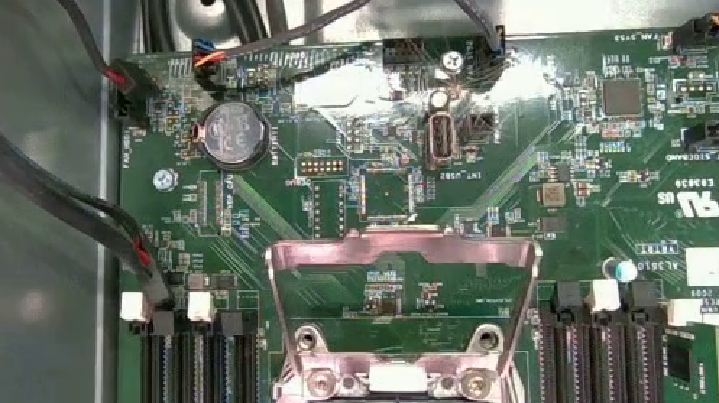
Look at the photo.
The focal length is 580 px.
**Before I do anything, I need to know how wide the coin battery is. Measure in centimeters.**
2.3 cm, roughly.

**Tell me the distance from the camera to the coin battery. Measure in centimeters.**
The depth is 18.3 cm.

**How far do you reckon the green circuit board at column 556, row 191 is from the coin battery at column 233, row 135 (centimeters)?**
They're about 10.2 cm apart.

